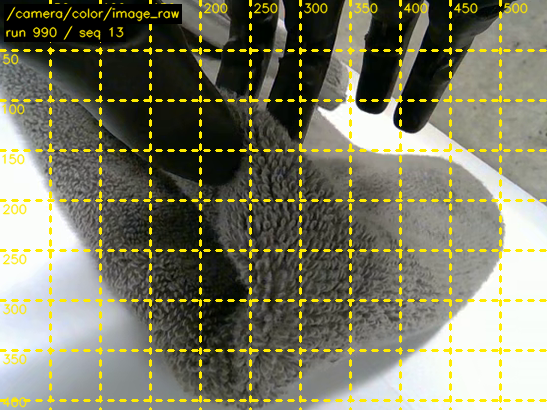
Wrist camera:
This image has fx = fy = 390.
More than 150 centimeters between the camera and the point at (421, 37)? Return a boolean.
False
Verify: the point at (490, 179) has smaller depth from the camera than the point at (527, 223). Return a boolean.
False
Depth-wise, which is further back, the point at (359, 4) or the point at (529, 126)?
The point at (359, 4).
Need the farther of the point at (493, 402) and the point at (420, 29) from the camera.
The point at (420, 29).
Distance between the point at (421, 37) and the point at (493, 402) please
60.4 centimeters.
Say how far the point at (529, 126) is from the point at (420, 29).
22.7 centimeters.
